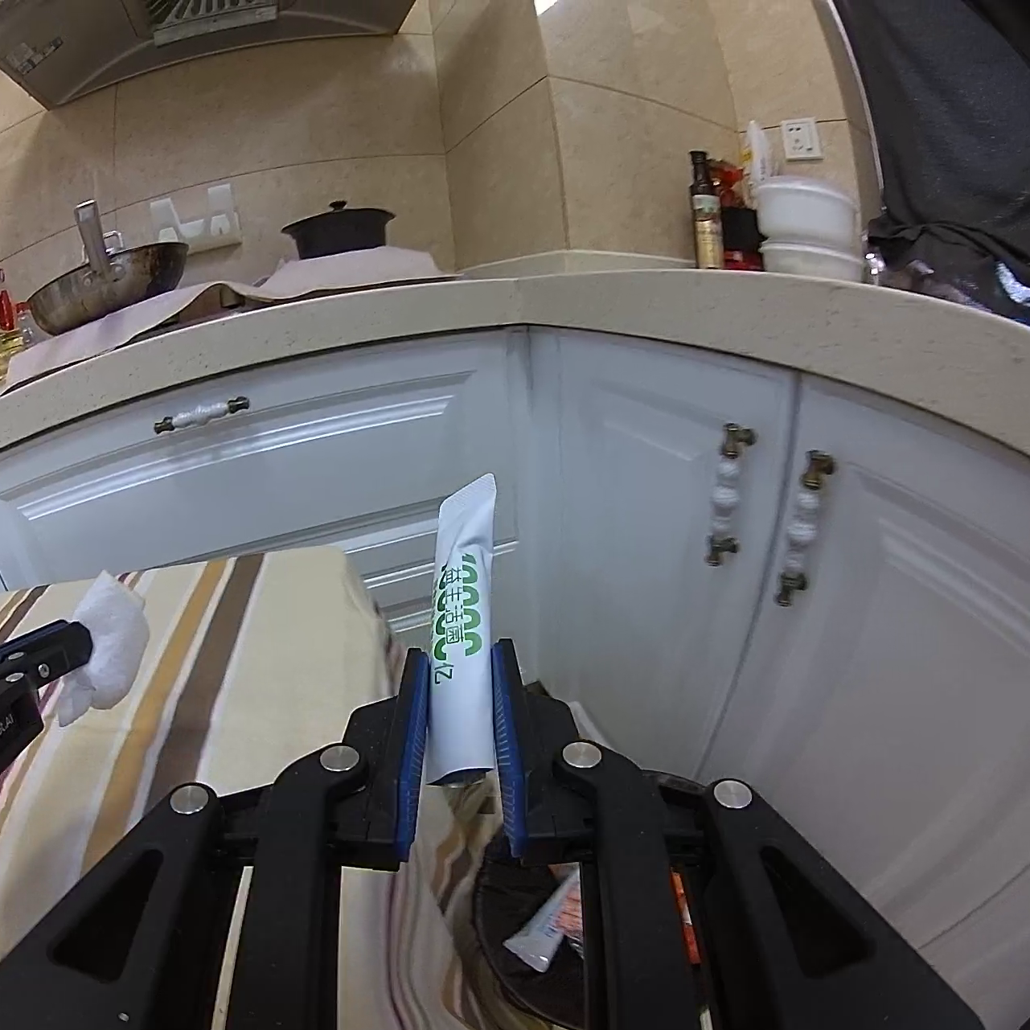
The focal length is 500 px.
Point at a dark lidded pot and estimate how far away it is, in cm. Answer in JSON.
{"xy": [338, 230], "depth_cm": 68.0}
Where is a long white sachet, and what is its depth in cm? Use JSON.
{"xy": [464, 612], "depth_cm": 12.8}
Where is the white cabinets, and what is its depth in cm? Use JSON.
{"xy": [257, 483], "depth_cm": 57.7}
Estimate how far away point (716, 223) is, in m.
0.578
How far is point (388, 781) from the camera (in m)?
0.074
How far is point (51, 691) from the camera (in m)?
0.269
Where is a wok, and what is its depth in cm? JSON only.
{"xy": [108, 282], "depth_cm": 53.0}
